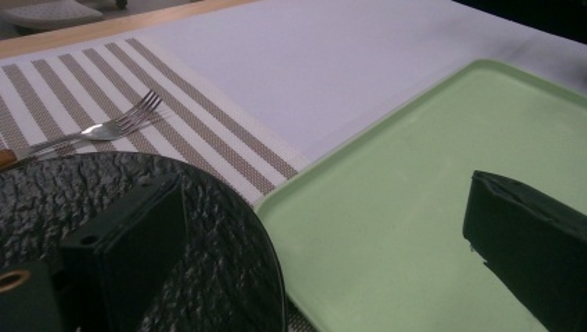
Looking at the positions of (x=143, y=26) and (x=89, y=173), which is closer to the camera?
(x=89, y=173)

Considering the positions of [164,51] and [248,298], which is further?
[164,51]

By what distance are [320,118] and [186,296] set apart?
0.608 ft

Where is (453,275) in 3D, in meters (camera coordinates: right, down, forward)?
(0.095, 0.066, 0.178)

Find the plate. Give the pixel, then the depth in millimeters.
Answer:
(104, 187), 183 millimeters

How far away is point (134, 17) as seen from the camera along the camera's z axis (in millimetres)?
390

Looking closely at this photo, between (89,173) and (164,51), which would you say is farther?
(164,51)

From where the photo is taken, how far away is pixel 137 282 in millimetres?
65

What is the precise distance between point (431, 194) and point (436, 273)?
6.3cm

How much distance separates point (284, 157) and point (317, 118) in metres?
0.061

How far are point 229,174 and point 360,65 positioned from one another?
22.2cm

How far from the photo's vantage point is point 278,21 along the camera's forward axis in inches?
16.68

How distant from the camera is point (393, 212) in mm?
207

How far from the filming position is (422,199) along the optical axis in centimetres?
21.6

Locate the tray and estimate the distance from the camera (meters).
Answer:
[416,180], 0.229 meters

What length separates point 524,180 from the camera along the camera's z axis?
240 millimetres

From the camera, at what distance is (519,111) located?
310mm

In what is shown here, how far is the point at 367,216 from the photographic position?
0.203 metres

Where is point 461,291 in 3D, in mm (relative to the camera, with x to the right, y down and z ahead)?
(97, 72, 173)
